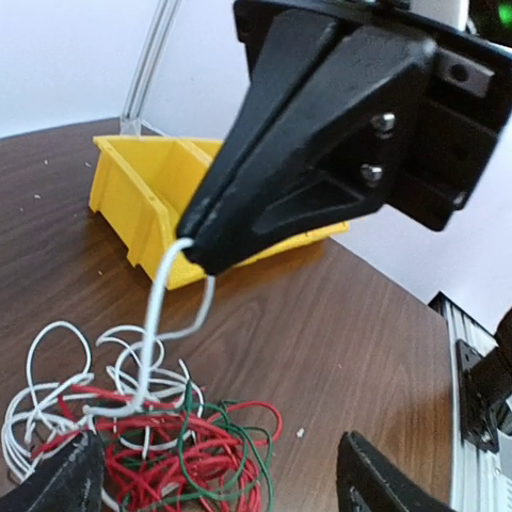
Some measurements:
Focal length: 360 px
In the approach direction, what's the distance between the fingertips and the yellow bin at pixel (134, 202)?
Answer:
approximately 255 mm
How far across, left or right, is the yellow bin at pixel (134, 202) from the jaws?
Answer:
79 mm to the left
